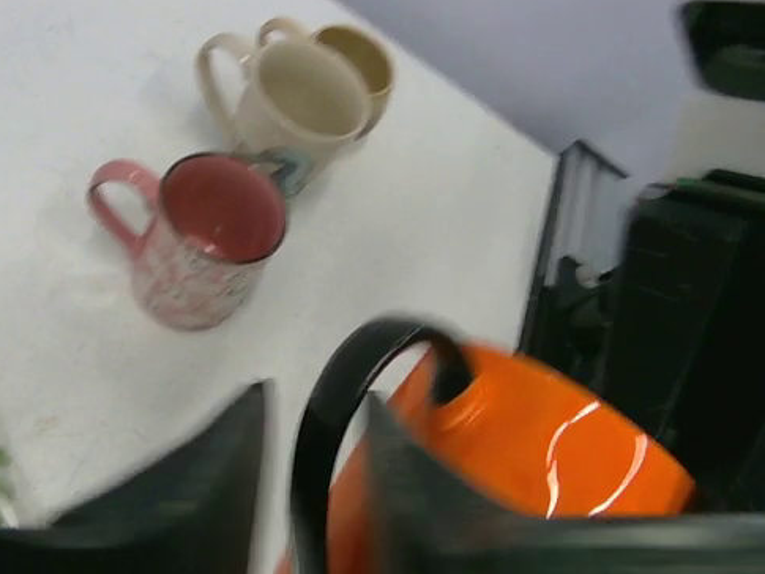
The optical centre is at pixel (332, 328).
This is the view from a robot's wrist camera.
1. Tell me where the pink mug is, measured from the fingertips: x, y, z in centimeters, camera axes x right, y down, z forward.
(-7.4, -6.2, 24.0)
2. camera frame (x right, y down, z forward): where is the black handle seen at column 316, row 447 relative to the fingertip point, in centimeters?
(0.2, 0.7, -2.4)
